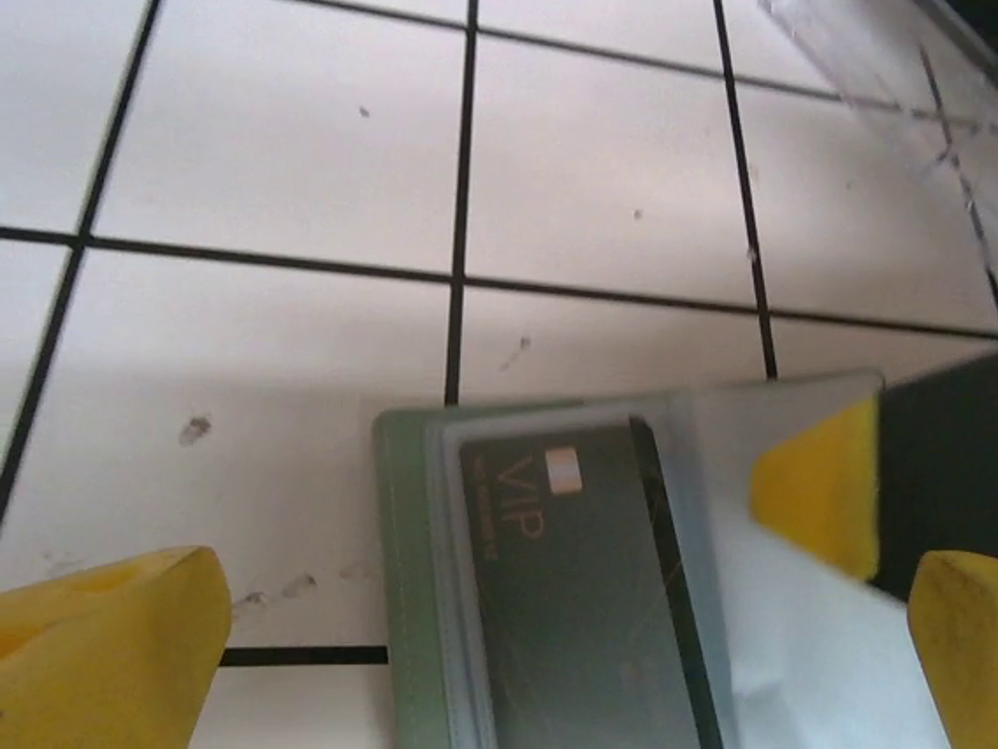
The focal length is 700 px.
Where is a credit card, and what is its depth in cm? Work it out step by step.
Location: (587, 618)
Endpoints: (478, 609), (686, 582)
Span in the image = √((686 − 478)² + (609 − 582)²) = 210 px
True span ≈ 5.4 cm
Depth = focal length × true span ÷ span in the image = 700 × 5.4 ÷ 210 = 18.0 cm
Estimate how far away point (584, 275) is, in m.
0.22
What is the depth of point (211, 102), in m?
0.21
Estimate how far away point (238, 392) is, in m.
0.18
